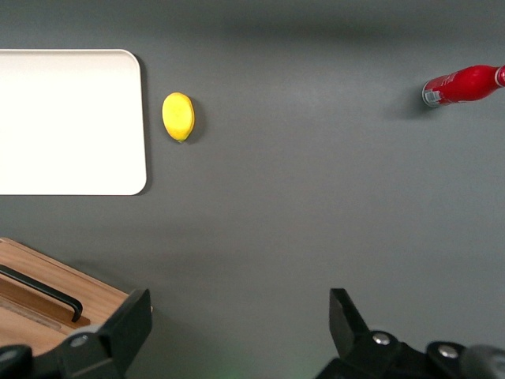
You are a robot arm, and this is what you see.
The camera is 60 centimetres above the table.
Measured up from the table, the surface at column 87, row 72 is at 0 centimetres.
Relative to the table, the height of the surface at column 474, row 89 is 14 centimetres.
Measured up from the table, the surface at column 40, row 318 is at 16 centimetres.
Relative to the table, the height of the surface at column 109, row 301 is 4 centimetres.
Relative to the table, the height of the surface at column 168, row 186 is 0 centimetres.
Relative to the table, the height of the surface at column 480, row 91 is 14 centimetres.
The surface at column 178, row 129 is 4 centimetres above the table.
